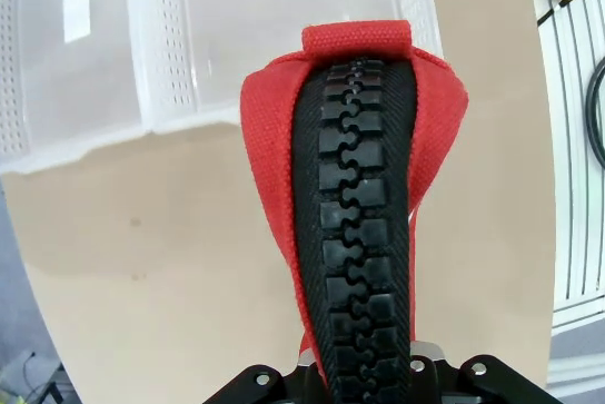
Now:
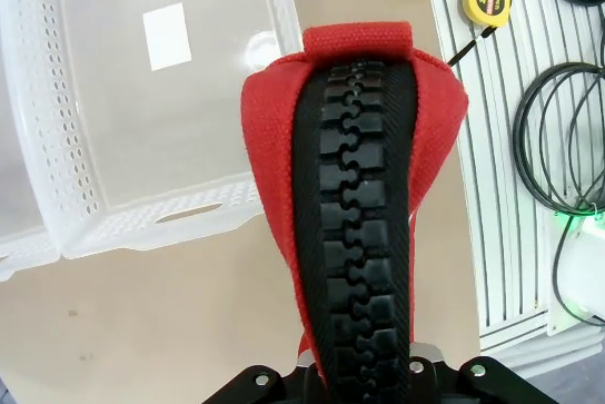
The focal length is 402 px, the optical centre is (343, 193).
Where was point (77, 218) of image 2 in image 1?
[170, 100]
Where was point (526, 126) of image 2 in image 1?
[597, 98]
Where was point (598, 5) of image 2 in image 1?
out of view
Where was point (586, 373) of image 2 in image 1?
out of view
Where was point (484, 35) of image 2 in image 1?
[561, 4]
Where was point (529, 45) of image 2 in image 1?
[601, 22]
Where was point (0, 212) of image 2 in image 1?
[77, 108]
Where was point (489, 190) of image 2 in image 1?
[562, 157]
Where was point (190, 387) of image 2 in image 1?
[249, 316]
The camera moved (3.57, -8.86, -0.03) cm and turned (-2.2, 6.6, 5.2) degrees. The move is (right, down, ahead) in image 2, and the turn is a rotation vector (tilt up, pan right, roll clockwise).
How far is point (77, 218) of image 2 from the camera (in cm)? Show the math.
Match in image 1: (170, 100)
Lens distortion: too large to triangulate
Estimated depth ≈ 26.6 cm
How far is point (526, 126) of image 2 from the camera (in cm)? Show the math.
Match in image 1: (597, 98)
Lens distortion: too large to triangulate
Estimated depth ≈ 50.2 cm
